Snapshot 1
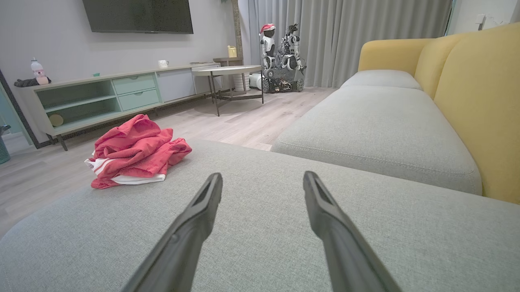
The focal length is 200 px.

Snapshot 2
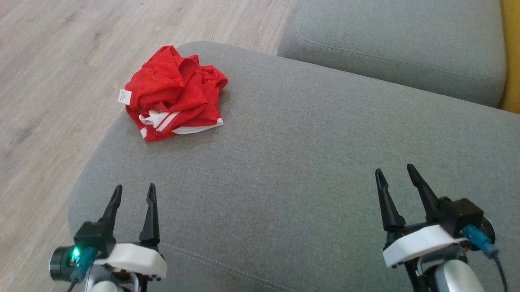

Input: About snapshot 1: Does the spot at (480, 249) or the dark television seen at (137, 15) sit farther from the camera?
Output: The dark television seen at (137, 15)
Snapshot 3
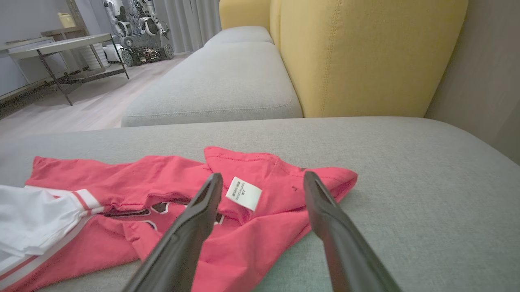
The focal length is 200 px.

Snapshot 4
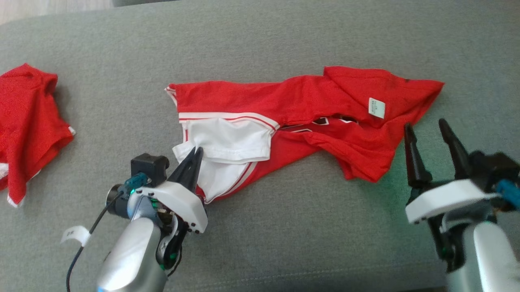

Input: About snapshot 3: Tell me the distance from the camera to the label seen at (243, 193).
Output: About 0.6 feet
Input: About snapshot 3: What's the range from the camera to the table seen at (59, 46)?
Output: About 5.2 feet
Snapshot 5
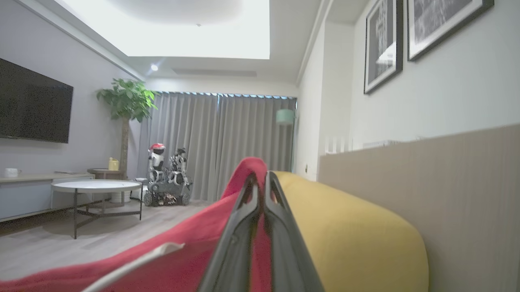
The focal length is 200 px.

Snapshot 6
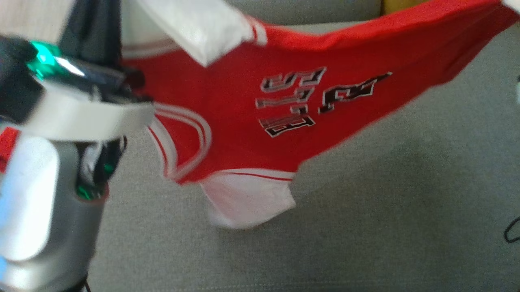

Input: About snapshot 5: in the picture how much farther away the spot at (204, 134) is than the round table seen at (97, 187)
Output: About 6.9 feet
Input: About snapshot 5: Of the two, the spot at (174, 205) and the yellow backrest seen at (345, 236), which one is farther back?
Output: The spot at (174, 205)
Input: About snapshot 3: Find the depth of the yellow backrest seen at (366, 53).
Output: About 1.4 feet
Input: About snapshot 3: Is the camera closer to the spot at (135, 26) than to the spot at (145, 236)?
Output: No
